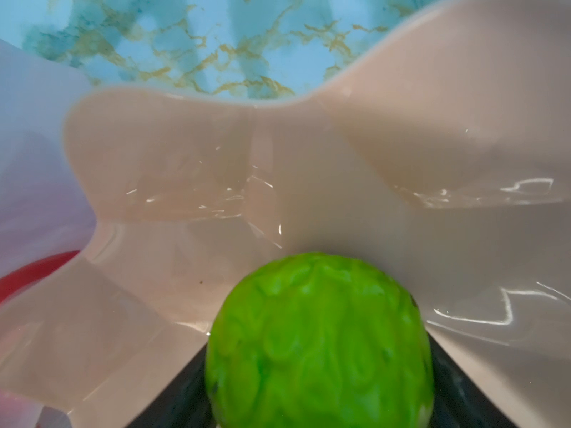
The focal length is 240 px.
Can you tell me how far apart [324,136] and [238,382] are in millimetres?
63

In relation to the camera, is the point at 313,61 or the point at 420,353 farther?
the point at 313,61

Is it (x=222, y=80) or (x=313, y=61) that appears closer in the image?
(x=313, y=61)

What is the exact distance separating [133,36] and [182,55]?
0.115 feet

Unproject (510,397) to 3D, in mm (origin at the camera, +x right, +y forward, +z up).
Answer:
(83, 80, -64)

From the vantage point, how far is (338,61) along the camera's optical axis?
10.2 centimetres

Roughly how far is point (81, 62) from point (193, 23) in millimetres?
84

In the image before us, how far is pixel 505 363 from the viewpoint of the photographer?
0.079 meters

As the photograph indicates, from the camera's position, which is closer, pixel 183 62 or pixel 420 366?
pixel 420 366

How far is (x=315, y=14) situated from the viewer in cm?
10.4

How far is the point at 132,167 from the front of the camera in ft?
0.236

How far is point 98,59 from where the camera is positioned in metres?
0.157

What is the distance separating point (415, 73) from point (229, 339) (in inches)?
3.70

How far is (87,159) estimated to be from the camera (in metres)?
0.068

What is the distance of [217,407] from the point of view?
0.217 ft

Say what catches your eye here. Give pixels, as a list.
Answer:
- bumpy green fruit (319,334)

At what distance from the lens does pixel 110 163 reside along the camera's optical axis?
70 mm

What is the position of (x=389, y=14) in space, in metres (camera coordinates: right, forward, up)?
(0.041, 0.089, 0.075)
